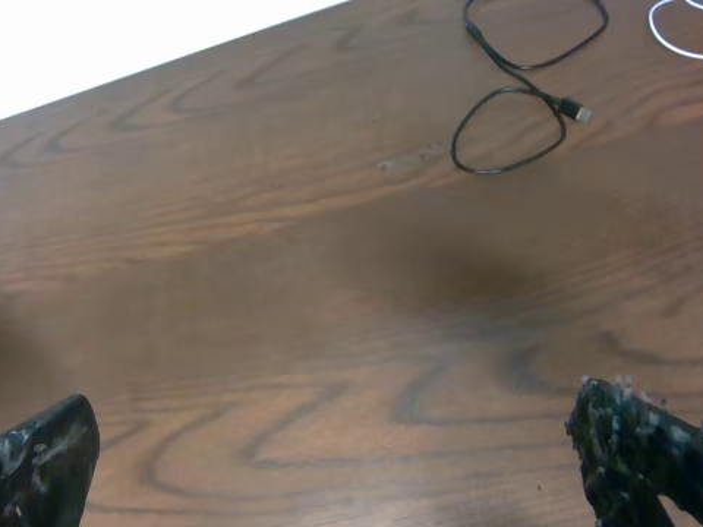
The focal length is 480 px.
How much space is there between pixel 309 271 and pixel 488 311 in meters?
0.173

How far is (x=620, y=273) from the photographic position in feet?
1.349

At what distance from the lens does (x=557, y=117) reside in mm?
495

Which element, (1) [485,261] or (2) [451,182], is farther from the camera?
(2) [451,182]

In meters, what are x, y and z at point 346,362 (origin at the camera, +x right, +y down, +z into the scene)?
(-0.005, 0.088, 0.424)

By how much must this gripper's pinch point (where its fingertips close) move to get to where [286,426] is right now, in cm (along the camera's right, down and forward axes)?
(-5.0, 10.7, 31.4)

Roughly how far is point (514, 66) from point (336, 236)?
280 millimetres

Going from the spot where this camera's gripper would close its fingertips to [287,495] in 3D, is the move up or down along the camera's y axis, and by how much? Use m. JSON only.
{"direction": "down", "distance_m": 0.154}

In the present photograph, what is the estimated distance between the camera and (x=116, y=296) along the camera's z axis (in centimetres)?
51.2

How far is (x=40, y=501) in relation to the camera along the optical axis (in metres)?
0.081

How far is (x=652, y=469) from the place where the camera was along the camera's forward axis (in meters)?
0.071

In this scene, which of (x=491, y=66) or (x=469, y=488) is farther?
(x=491, y=66)

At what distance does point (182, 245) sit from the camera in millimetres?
525

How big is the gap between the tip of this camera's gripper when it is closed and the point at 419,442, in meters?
0.312

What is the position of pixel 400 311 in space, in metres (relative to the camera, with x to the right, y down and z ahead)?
(0.044, 0.043, 0.436)

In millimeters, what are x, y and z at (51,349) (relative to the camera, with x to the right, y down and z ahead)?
(-328, 94, 498)

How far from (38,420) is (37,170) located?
0.705 metres

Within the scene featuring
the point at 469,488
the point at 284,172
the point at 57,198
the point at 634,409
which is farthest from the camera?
the point at 57,198

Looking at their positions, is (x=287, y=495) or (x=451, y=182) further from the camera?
(x=451, y=182)

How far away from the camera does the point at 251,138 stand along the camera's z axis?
57.9 centimetres

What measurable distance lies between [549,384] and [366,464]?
0.518ft

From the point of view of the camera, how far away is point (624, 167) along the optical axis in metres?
0.454

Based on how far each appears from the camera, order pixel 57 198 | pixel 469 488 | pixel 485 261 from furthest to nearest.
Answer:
pixel 57 198 → pixel 485 261 → pixel 469 488

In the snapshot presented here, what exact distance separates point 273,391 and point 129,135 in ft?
1.408

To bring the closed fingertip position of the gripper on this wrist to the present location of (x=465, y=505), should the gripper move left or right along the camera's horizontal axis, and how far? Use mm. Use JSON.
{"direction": "right", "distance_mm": 90}

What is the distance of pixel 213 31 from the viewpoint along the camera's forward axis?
2.183 feet

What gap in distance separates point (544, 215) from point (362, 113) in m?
0.238
